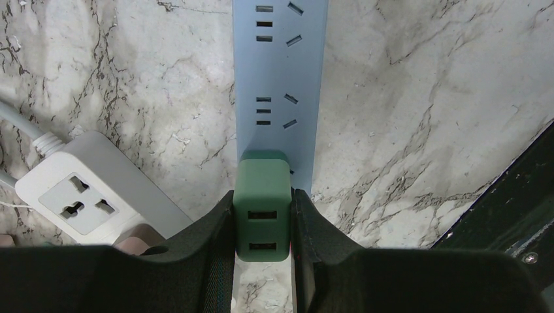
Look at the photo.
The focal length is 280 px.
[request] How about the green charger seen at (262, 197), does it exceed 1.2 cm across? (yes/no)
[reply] yes
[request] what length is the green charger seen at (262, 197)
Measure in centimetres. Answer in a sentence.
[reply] Based on the photo, the length of the green charger seen at (262, 197) is estimated at 6 cm.
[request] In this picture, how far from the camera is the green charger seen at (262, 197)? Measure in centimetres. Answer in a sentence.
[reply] In this image, the depth of the green charger seen at (262, 197) is roughly 12 cm.
